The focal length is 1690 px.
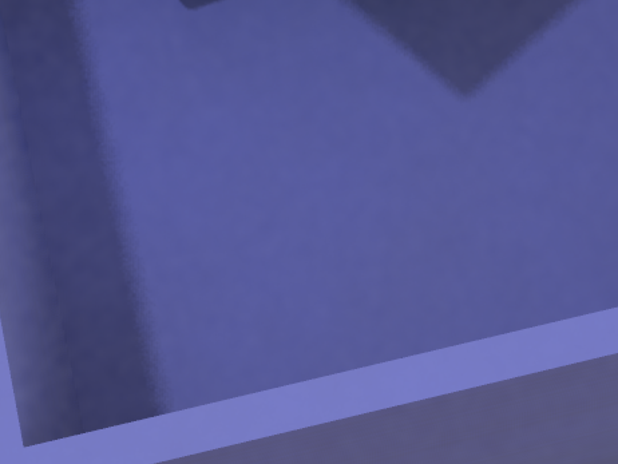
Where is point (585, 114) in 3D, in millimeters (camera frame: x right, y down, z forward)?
(91, -39, 555)

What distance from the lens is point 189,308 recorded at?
0.53 meters

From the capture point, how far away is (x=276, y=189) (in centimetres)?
54.5

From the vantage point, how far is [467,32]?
56.6 cm

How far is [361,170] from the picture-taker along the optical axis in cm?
54.8

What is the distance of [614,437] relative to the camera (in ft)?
1.40

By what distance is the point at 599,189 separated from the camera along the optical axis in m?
0.55

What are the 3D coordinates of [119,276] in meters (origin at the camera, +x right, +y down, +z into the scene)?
(-0.060, 0.014, 0.535)

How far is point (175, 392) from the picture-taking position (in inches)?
20.49

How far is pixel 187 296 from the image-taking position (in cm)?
53.2

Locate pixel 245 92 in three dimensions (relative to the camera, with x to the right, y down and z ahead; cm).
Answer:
(-2.1, -4.6, 55.8)

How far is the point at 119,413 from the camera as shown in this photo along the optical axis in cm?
51.8
